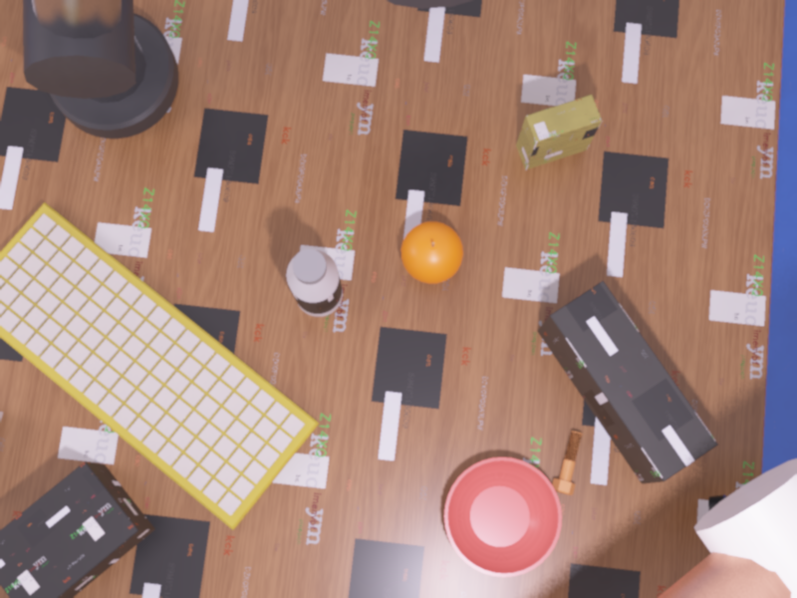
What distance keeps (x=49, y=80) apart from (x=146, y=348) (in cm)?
27.0

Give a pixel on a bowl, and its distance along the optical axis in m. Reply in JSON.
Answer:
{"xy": [503, 516], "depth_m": 1.049}

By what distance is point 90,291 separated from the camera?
107.7 cm

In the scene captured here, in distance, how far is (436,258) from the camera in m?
1.04

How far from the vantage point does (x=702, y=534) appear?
74.9 centimetres

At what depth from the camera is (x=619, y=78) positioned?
1138 millimetres

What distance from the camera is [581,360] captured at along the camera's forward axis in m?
0.99

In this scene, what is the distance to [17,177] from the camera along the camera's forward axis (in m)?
1.12

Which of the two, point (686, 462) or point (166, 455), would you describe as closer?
point (686, 462)

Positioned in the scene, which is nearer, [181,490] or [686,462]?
[686,462]

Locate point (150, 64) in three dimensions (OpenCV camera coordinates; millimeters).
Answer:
(-251, -238, 1103)

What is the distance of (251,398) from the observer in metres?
1.06

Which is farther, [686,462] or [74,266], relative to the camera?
[74,266]

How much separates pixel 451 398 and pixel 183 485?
10.76 inches

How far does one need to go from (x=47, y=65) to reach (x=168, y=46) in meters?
0.18

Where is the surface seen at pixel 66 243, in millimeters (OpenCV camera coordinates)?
(-332, -55, 1086)

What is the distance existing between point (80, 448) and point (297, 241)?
0.30 metres

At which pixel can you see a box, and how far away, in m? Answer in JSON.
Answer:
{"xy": [558, 132], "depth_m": 1.035}

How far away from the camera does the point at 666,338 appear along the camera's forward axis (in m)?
1.09
